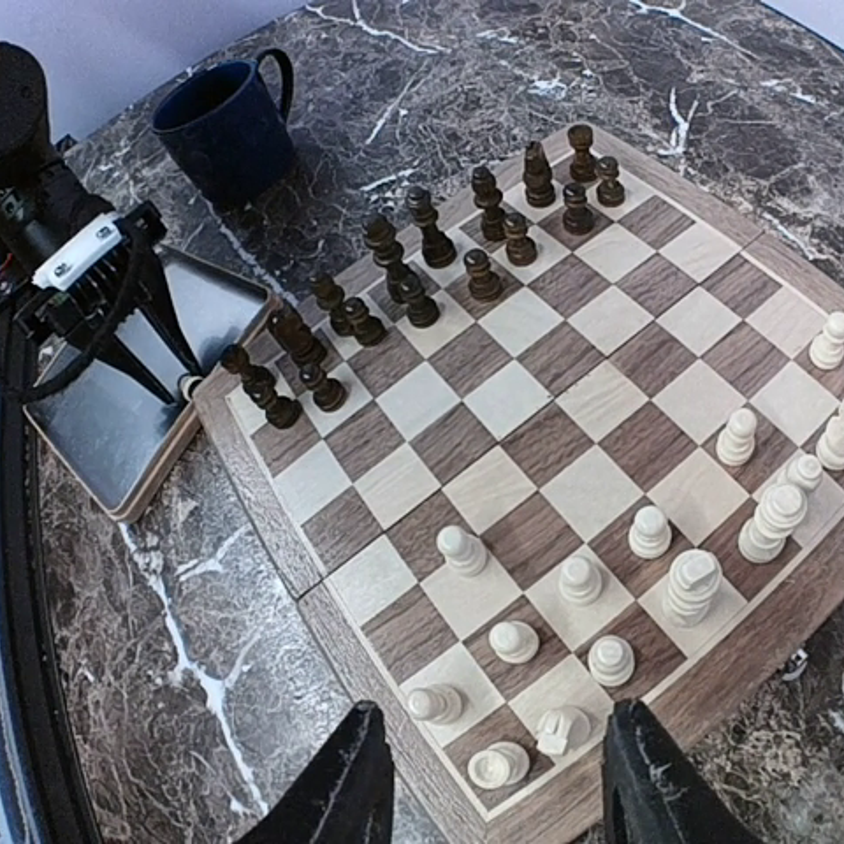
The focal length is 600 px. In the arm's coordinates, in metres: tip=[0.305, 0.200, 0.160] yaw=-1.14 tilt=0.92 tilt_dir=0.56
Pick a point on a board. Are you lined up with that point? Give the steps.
Board: at (560, 405)
Going straight down, the gripper lands at: (549, 717)
Gap right in the picture ≈ 0.006 m
Gap up in the picture ≈ 0.128 m
Picture right, in the arm's axes = (cos(yaw), sin(yaw)) = (cos(-1.14), sin(-1.14)) = (0.418, -0.909)
Picture up, in the arm's axes = (-sin(yaw), cos(yaw)) = (0.909, 0.418)
Move = gap right × picture right + gap up × picture up = 0.006 × (0.418, -0.909) + 0.128 × (0.909, 0.418) = (0.119, 0.048) m
Target = tip + move = (0.305, 0.200) + (0.119, 0.048) = (0.424, 0.248) m
Distance to move = √(0.119² + 0.048²) = 0.128 m
Lined up (within 0.02 m)? 0.128 ≥ 0.02, so no
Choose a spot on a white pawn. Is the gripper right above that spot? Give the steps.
White pawn: at (825, 352)
Going straight down, the gripper lands at: (549, 717)
Gap right in the picture ≈ 0.125 m
Gap up in the picture ≈ 0.135 m
Picture right, in the arm's axes = (cos(yaw), sin(yaw)) = (cos(-1.14), sin(-1.14)) = (0.418, -0.909)
Picture up, in the arm's axes = (-sin(yaw), cos(yaw)) = (0.909, 0.418)
Move = gap right × picture right + gap up × picture up = 0.125 × (0.418, -0.909) + 0.135 × (0.909, 0.418) = (0.175, -0.057) m
Target = tip + move = (0.305, 0.200) + (0.175, -0.057) = (0.480, 0.143) m
Distance to move = √(0.175² + (-0.057)²) = 0.184 m
Lined up (within 0.02 m)? 0.184 ≥ 0.02, so no
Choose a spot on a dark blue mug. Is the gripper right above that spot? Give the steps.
Dark blue mug: at (220, 123)
Going straight down, the gripper lands at: (549, 717)
Gap right in the picture ≈ -0.202 m
Gap up in the picture ≈ 0.341 m
Picture right, in the arm's axes = (cos(yaw), sin(yaw)) = (cos(-1.14), sin(-1.14)) = (0.418, -0.909)
Picture up, in the arm's axes = (-sin(yaw), cos(yaw)) = (0.909, 0.418)
Move = gap right × picture right + gap up × picture up = -0.202 × (0.418, -0.909) + 0.341 × (0.909, 0.418) = (0.226, 0.326) m
Target = tip + move = (0.305, 0.200) + (0.226, 0.326) = (0.531, 0.526) m
Distance to move = √(0.226² + 0.326²) = 0.397 m
Lined up (within 0.02 m)? 0.397 ≥ 0.02, so no
